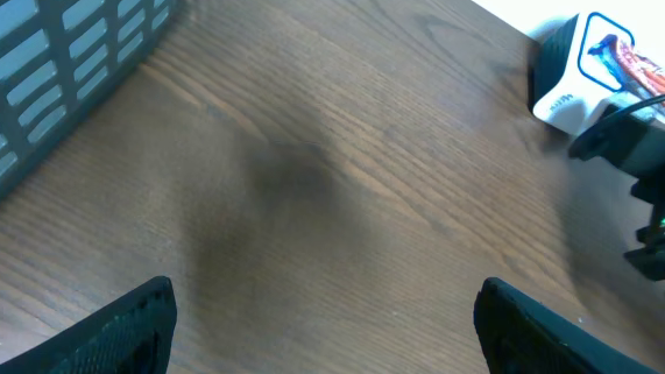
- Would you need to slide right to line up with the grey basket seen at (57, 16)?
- Nope
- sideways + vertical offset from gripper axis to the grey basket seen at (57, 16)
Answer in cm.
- 11.3 centimetres to the left; 5.8 centimetres up
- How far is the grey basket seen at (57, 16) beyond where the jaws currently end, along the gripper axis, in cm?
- 10.1 centimetres
